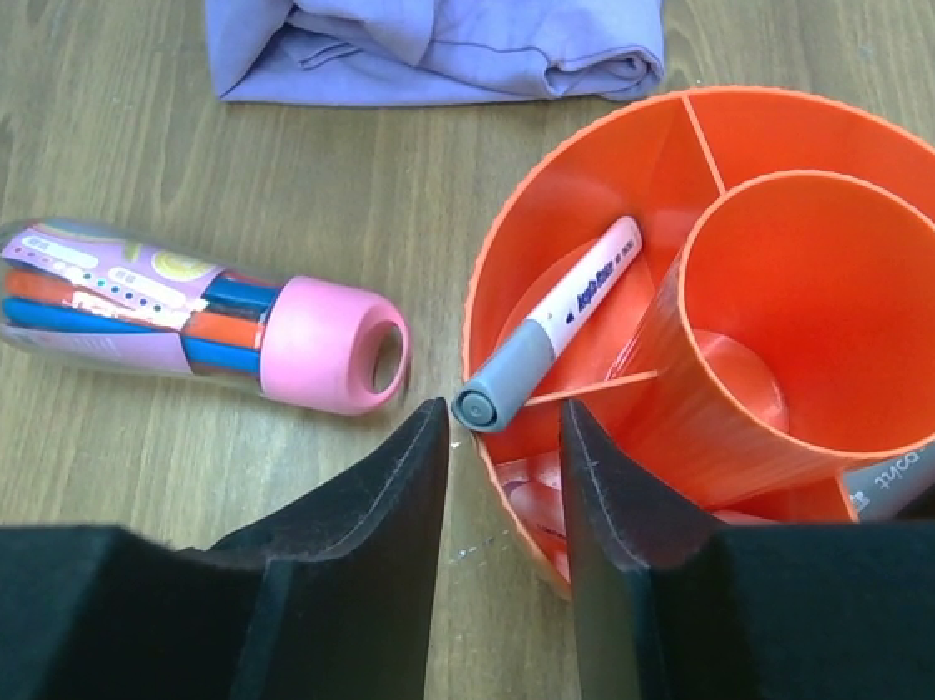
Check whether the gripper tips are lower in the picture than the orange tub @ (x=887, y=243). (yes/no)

yes

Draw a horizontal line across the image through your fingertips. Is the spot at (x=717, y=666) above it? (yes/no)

no

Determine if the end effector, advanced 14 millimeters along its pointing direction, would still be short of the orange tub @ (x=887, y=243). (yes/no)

yes

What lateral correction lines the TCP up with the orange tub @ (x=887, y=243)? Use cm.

8.6 centimeters to the right

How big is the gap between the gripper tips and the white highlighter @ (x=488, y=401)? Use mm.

16 millimeters

